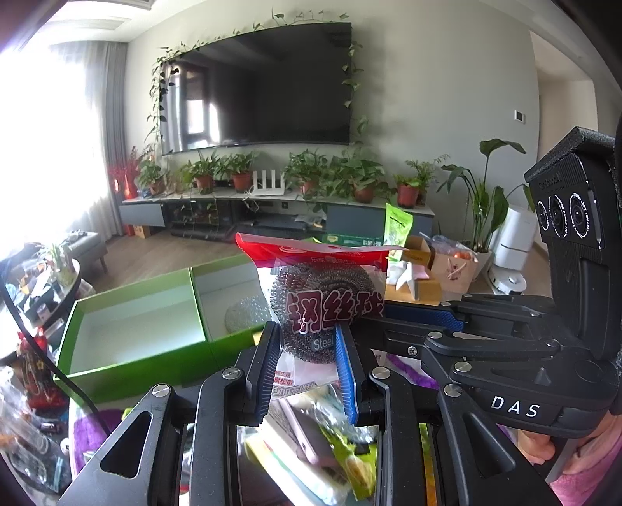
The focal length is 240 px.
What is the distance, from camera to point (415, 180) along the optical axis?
1251 mm

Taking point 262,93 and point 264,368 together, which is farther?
point 262,93

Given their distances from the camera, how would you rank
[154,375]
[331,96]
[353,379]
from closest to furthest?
[353,379] → [154,375] → [331,96]

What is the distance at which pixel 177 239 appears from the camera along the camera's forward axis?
6.350 ft

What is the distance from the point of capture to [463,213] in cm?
142.8

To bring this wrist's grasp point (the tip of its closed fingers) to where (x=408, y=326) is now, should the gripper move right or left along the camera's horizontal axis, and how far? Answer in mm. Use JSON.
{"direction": "right", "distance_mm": 49}

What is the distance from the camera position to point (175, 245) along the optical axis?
1.835 m

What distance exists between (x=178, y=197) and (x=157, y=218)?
0.353 m

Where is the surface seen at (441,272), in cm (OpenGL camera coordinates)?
(78.9, -4.0, -128.2)

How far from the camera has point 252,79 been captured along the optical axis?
1.284m

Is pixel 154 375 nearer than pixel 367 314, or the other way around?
pixel 367 314

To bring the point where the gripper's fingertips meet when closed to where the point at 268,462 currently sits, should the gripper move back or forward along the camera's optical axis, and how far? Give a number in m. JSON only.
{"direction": "forward", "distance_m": 0.025}

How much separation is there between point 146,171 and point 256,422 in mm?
2282

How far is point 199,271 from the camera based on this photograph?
43.2cm

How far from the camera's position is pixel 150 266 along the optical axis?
1559 millimetres

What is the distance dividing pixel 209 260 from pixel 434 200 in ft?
5.385

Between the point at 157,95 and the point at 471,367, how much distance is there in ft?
8.087

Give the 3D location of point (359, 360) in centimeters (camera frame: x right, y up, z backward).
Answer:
(1.9, -3.6, -8.6)

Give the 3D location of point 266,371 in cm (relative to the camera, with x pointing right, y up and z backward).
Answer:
(-1.6, -4.0, -8.4)

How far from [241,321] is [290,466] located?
0.825ft

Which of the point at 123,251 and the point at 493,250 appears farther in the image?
the point at 123,251

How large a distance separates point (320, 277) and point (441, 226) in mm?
1715

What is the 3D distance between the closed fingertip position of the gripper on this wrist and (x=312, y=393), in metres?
0.107

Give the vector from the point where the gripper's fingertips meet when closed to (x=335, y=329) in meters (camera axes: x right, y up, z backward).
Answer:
(0.013, 0.004, 0.016)

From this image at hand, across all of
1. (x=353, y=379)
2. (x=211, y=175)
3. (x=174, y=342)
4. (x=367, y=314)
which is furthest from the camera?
(x=211, y=175)

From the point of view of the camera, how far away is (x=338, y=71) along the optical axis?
1.150 meters

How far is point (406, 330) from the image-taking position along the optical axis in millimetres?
109
